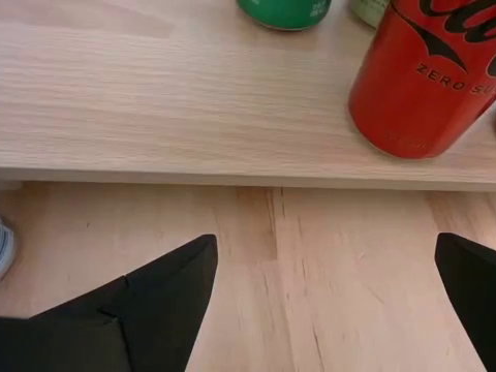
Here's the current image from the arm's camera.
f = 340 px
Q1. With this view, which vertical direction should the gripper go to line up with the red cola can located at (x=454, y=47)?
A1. Up

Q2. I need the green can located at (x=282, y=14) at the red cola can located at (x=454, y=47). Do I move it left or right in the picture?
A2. Right

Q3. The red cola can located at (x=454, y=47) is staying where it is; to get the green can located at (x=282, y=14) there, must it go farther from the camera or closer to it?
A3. Closer

